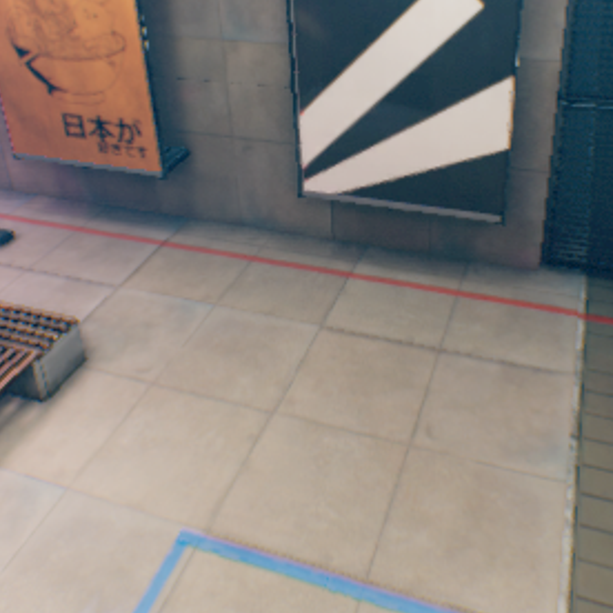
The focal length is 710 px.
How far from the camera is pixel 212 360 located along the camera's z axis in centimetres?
874

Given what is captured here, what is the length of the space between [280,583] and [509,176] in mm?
5516

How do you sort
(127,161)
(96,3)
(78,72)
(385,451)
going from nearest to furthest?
(385,451) < (96,3) < (78,72) < (127,161)

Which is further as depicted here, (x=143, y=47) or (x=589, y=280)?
(x=589, y=280)

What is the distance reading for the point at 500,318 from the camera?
9.02m

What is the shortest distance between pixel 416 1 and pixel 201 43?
3534mm

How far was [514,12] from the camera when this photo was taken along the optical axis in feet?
23.0

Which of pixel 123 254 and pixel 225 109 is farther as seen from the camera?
pixel 123 254

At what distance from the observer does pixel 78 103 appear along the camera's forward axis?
9.87 m

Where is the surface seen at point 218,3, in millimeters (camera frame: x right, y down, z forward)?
(-1202, -4149, 9088)

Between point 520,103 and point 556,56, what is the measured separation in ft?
2.39

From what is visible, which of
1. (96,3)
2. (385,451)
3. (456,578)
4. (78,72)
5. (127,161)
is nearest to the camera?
(456,578)

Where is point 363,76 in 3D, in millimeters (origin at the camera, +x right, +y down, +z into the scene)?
(675, -2770, 8076)

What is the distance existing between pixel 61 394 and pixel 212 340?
1.78 m

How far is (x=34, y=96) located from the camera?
33.1 feet

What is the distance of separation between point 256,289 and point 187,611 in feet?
14.3

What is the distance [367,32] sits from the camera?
7730mm

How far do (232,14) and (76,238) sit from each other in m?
4.34

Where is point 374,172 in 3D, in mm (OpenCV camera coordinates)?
(860, -1752, 8802)

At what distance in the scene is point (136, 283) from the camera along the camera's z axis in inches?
398

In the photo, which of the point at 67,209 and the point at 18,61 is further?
the point at 67,209

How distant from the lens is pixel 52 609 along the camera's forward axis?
6.47 meters

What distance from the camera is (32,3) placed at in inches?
360
